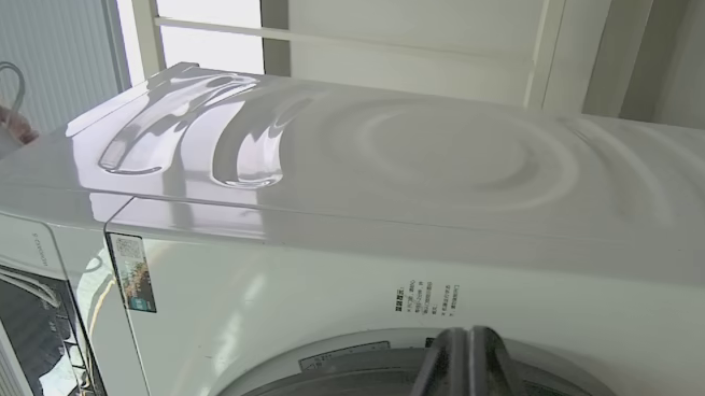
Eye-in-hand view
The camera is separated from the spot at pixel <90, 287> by 421 mm.
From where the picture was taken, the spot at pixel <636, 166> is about 574 mm away.
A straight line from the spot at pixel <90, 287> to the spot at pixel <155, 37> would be 1042 mm long.
